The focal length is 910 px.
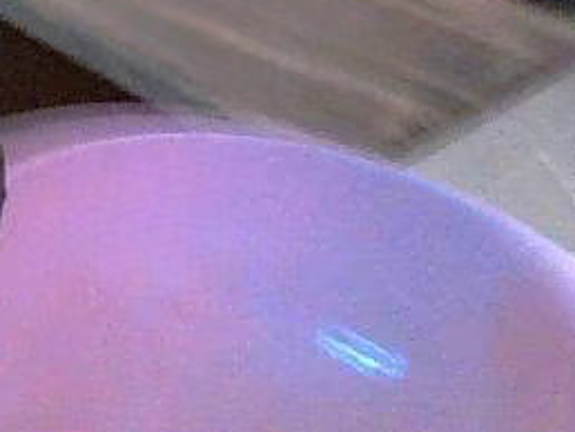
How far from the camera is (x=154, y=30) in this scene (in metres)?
0.424

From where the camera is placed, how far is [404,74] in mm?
463

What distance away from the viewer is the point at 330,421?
0.672ft

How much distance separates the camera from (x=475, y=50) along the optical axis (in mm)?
539

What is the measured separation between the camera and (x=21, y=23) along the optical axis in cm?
42.4

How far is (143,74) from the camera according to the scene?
39.1 centimetres

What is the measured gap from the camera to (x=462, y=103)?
45.2 centimetres

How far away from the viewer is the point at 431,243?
20.2cm

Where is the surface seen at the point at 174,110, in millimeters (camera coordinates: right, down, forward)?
(-49, -46, 386)

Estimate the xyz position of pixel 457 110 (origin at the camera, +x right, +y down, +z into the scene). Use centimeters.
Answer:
(8.2, -5.2, 44.1)

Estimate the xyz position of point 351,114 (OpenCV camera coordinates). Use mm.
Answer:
(28, -45, 402)

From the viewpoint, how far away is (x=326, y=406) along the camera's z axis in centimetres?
20.6
